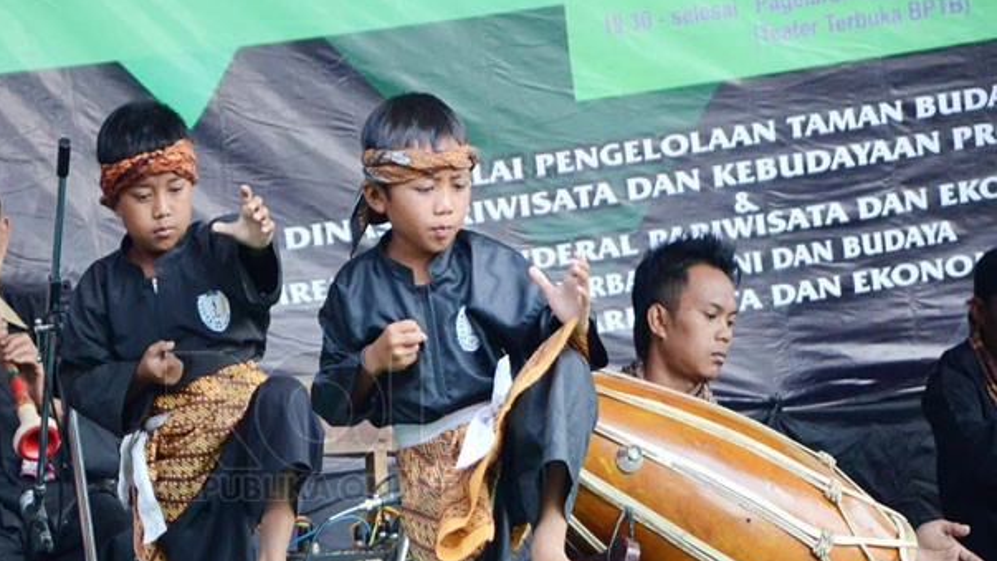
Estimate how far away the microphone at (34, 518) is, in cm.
1062.2
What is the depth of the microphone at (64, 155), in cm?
918.8
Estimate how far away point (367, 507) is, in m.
10.79
